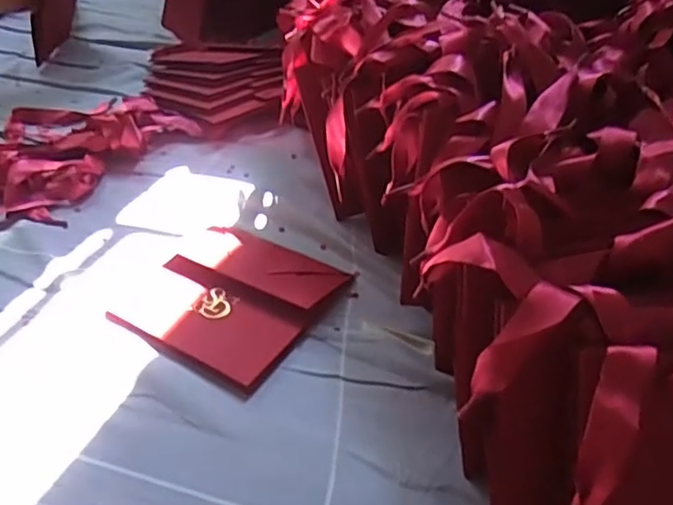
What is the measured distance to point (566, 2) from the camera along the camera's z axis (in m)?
1.119

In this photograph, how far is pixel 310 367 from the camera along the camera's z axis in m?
0.429

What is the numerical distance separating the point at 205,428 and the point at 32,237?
0.267 metres

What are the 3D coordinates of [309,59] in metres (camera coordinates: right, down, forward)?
(-0.025, -0.172, 0.558)

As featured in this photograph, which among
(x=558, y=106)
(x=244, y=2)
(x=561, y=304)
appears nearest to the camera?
(x=561, y=304)

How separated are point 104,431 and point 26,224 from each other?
25.6 cm

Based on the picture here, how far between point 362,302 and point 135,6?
84.5 centimetres

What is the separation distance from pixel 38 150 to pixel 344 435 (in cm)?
44.5

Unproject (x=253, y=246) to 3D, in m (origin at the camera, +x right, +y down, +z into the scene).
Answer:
(-0.070, -0.005, 0.523)

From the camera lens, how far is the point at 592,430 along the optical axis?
0.909 ft

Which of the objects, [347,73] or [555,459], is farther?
[347,73]

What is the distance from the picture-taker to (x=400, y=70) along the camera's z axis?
0.477m

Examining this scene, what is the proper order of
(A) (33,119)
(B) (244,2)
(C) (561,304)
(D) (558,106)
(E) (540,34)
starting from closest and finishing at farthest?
(C) (561,304) < (D) (558,106) < (E) (540,34) < (A) (33,119) < (B) (244,2)

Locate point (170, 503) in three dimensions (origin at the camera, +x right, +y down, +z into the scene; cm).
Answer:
(-9.5, 14.4, 35.3)

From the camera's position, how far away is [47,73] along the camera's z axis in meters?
0.841

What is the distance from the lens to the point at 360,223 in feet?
1.834

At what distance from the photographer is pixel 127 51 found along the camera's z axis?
0.892 meters

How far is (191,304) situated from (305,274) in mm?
93

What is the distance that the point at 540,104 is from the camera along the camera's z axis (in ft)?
1.344

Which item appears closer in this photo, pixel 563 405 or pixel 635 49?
pixel 563 405

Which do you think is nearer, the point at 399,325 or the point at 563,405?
the point at 563,405

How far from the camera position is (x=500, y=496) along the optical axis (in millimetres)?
326

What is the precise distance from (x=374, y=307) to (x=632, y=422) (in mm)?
227
